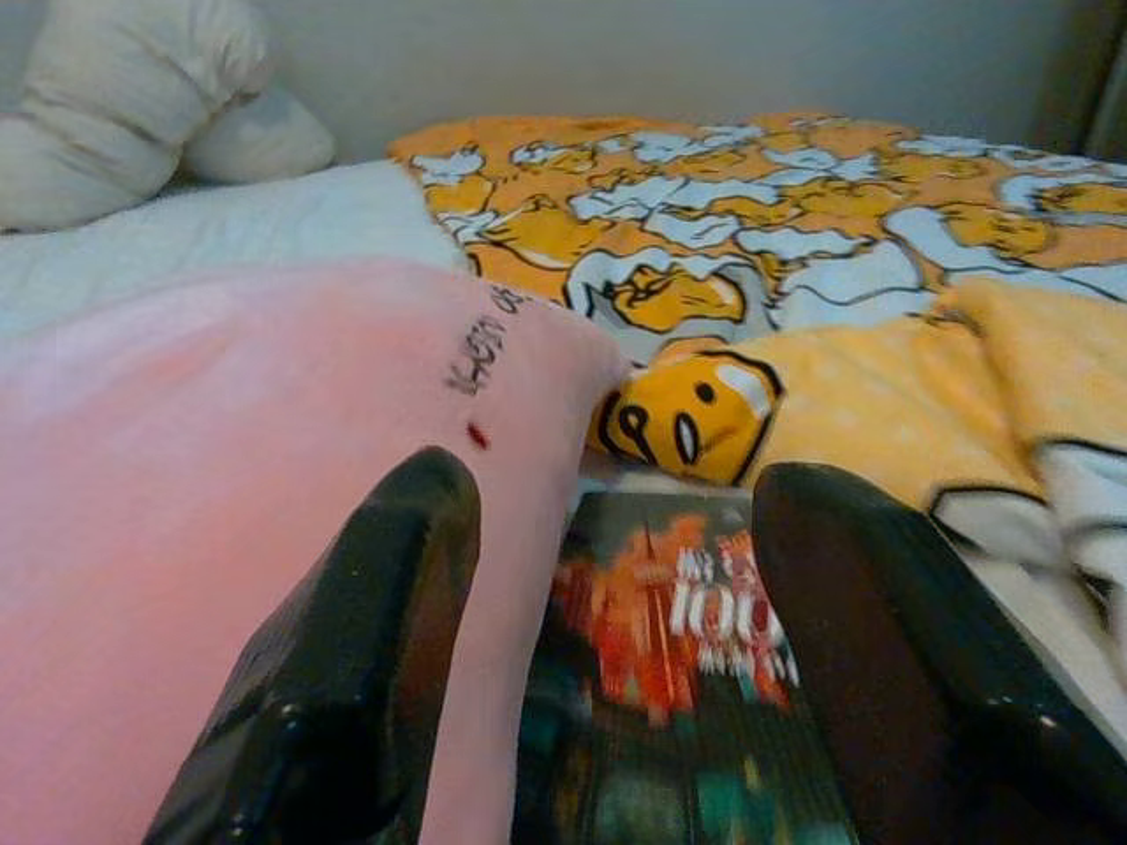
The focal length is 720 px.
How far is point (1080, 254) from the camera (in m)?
0.602
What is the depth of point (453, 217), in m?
0.811
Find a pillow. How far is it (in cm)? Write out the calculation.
Pixel: (268, 139)
Endpoints: (197, 176), (315, 117)
Size in the image = √((315 − 197)² + (176 − 117)²) = 132 px
Real size ≈ 19.3 cm
Distance = focal length × real size / size in the image = 720 × 19.3 / 132 = 105.3 cm
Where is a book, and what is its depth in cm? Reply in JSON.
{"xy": [671, 729], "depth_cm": 24.6}
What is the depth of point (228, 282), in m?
0.236
